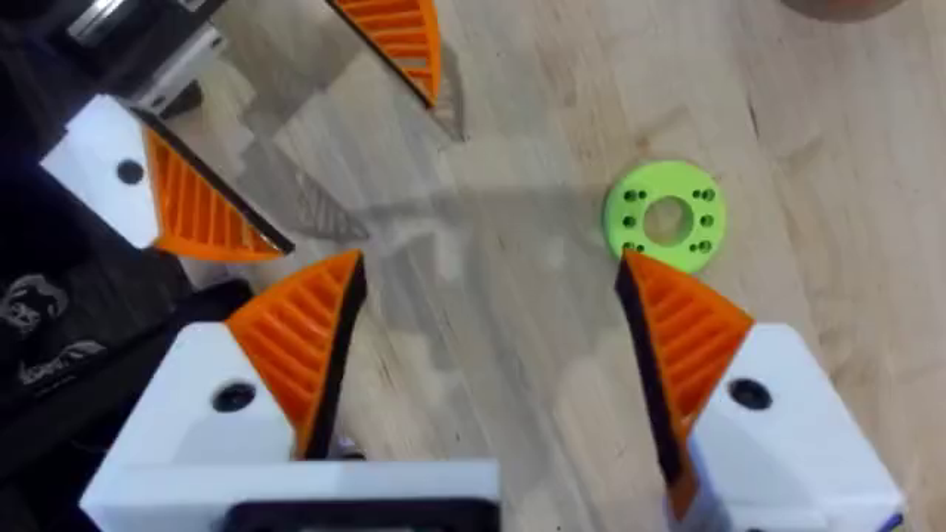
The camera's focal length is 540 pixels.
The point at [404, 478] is 34.7 cm above the table.
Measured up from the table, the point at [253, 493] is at 34.8 cm.
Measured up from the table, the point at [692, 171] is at 1.9 cm.
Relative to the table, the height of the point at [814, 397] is 33.0 cm.
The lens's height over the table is 41.6 cm.
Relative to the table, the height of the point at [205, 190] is 17.6 cm.
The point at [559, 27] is 0.0 cm above the table.
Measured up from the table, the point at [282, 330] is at 30.8 cm.
